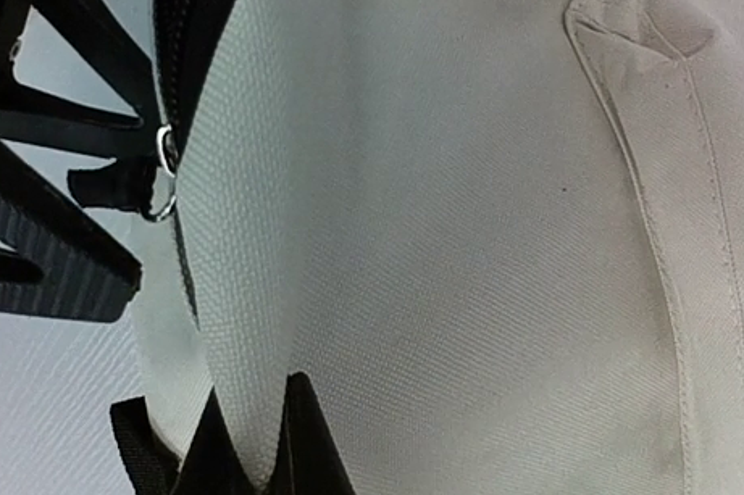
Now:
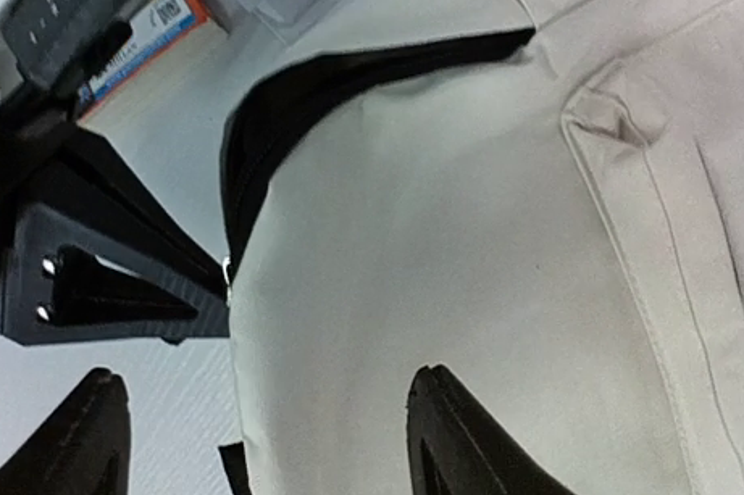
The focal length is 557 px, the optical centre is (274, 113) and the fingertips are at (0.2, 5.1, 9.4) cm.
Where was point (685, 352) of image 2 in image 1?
[711, 314]
